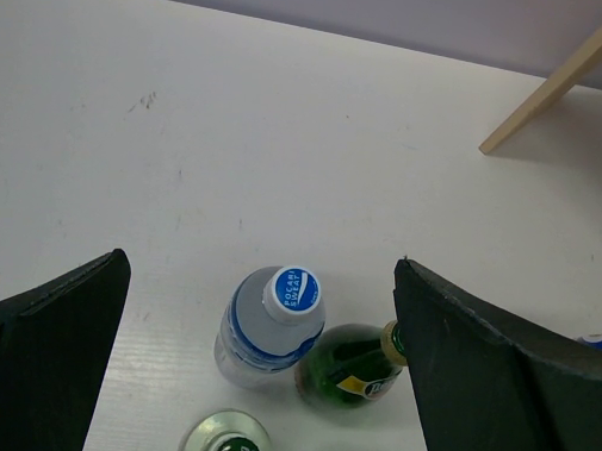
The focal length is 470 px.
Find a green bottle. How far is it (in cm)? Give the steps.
Location: (355, 362)
Edges: (342, 326), (358, 406)
Size in the image = sqrt((358 - 342)**2 + (406 - 326)**2) = 82 px
Real size ~ 6.0 cm
Distance = focal length * real size / size in the image = 470 * 6.0 / 82 = 34.4 cm
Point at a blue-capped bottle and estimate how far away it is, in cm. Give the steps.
Location: (273, 321)
Edges: (235, 291), (300, 357)
Size in the image = sqrt((300 - 235)**2 + (357 - 291)**2) = 93 px
Real size ~ 5.9 cm
Distance = focal length * real size / size in the image = 470 * 5.9 / 93 = 29.8 cm
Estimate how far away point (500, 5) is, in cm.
60.7
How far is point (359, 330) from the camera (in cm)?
34.2
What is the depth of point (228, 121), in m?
0.552
